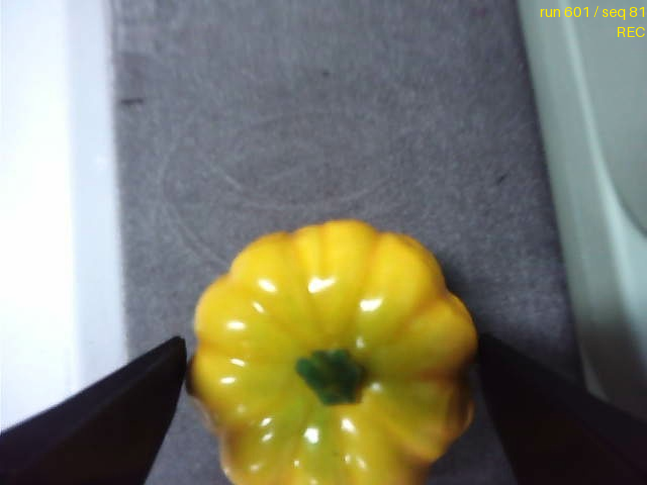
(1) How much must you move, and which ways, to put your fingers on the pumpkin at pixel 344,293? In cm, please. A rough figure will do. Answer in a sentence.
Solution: The fingertips will meet the pumpkin at pixel 344,293 after a gripper-frame move of 0 cm to the right, 2 cm up and 1 cm back.
